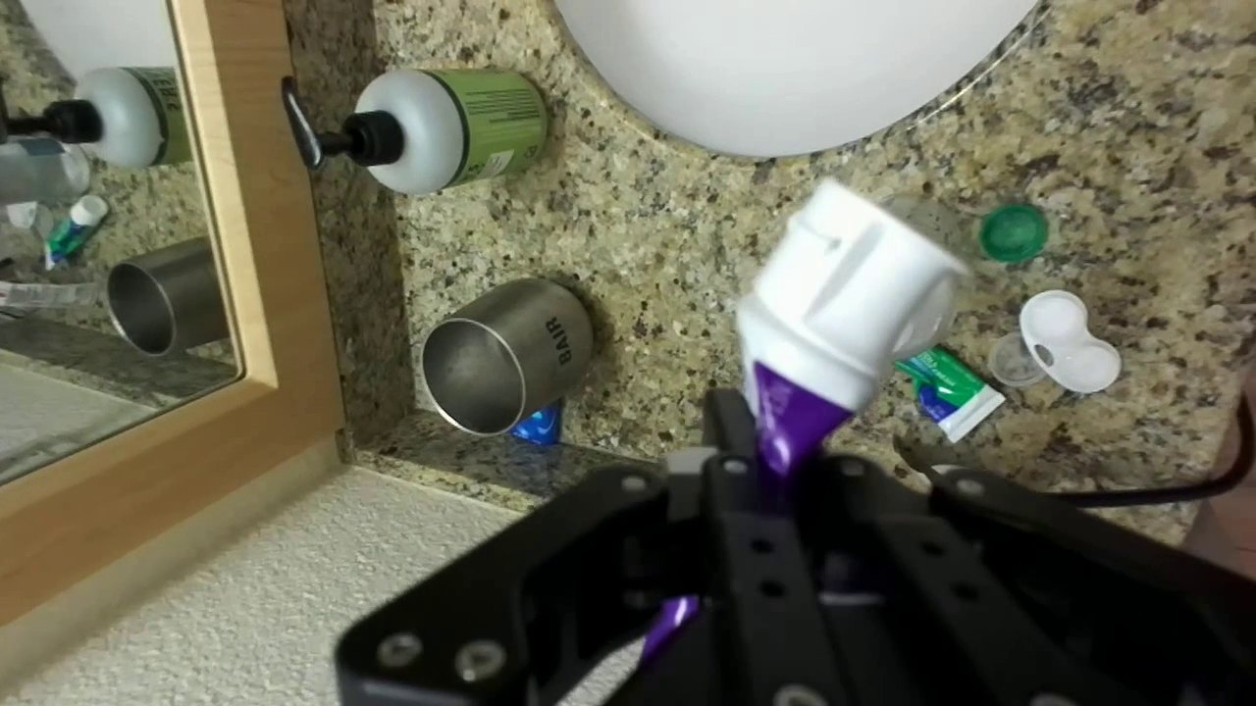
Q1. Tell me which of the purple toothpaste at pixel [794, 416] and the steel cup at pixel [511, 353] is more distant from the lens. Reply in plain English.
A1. Comparing how far the purple toothpaste at pixel [794, 416] and the steel cup at pixel [511, 353] are from the camera, the farther is the steel cup.

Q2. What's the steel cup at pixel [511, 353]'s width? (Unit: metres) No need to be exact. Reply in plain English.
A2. In reality, the steel cup at pixel [511, 353] is 0.08 metres wide.

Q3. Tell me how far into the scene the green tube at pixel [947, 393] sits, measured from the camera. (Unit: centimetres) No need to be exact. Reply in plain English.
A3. The green tube at pixel [947, 393] sits 42 centimetres from the camera.

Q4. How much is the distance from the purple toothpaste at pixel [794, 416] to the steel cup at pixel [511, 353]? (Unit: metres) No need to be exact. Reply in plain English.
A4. Straight-line distance, the purple toothpaste at pixel [794, 416] to the steel cup at pixel [511, 353]: 0.31 metres.

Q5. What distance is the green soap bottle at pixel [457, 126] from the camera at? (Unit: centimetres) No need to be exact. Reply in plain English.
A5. Seen from the camera, the green soap bottle at pixel [457, 126] lies at a depth of 39 centimetres.

